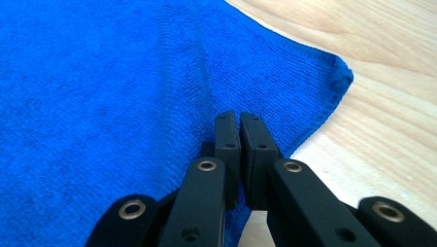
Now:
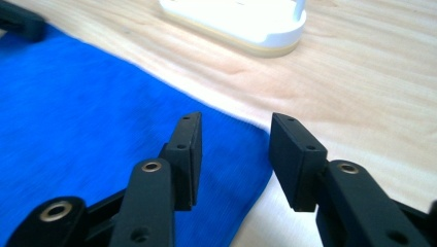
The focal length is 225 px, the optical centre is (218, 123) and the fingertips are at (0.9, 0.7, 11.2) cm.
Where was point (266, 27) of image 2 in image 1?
out of view
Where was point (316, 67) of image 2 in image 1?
[371, 4]
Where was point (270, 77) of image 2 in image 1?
[317, 9]
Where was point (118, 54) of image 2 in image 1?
out of view
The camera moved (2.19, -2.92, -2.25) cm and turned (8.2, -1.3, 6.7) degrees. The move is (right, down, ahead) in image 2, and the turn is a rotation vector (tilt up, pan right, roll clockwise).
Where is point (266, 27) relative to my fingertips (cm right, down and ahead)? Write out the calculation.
Same point in image 1: out of view, so can't triangulate
Depth by eye ~ 19.6 cm
Right of the camera = (x - centre x) * depth / focal length = (266 - 218) * 19.6 / 225 = 4.2 cm
Down from the camera = (y - centre y) * depth / focal length = (27 - 123) * 19.6 / 225 = -8.4 cm
From the fingertips = (right, down, depth) - fingertips = (4.2, -8.4, 19.6) - (0.9, 0.7, 11.2) = (3.3, -9.1, 8.4) cm
Between the fingers? no
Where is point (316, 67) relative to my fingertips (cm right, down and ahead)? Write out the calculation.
Same point in image 1: (371, 4)
Lens distortion: small
With the camera's turn undone = (371, 4) rotated by (-8.2, 1.3, -6.7) degrees = (356, 25)
Parallax in y = 25 - 67 = -42 px
Pixels from centre = 25 - 123 = -98 px
Depth = (focal length * move down - pixels from centre * move ahead) / parallax = (225 * (-2.92) - (-98) * (-2.25)) / (-42) = (-657 - 220.5) / (-42) = -877.5 / (-42) = 20.9 cm
Right of the camera = (x - centre x) * depth / focal length = (316 - 218) * 20.9 / 225 = 9.1 cm
Down from the camera = (y - centre y) * depth / focal length = (67 - 123) * 20.9 / 225 = -5.2 cm
From the fingertips = (right, down, depth) - fingertips = (9.1, -5.2, 20.9) - (0.9, 0.7, 11.2) = (8.2, -5.9, 9.7) cm
Between the fingers? no
